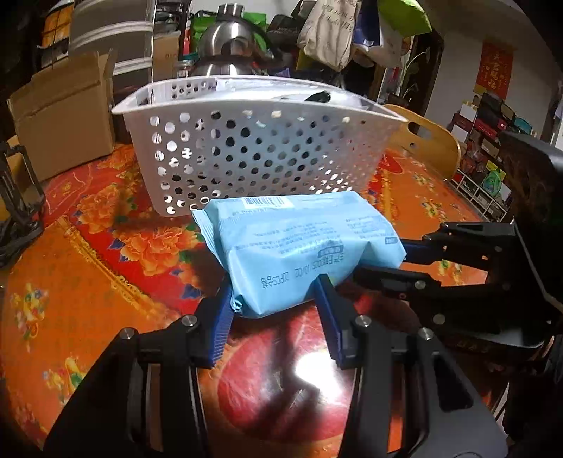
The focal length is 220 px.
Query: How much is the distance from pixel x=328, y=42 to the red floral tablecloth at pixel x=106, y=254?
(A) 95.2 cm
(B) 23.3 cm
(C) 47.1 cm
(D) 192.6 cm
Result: A
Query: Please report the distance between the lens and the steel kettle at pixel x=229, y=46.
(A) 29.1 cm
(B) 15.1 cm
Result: A
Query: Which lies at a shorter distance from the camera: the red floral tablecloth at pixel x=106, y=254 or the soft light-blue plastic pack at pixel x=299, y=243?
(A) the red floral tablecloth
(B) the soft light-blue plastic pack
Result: B
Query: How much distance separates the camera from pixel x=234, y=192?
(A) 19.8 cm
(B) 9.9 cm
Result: A
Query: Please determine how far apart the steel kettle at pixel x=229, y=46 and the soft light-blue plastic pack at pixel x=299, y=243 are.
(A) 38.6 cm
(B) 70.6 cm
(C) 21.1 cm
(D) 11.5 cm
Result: A
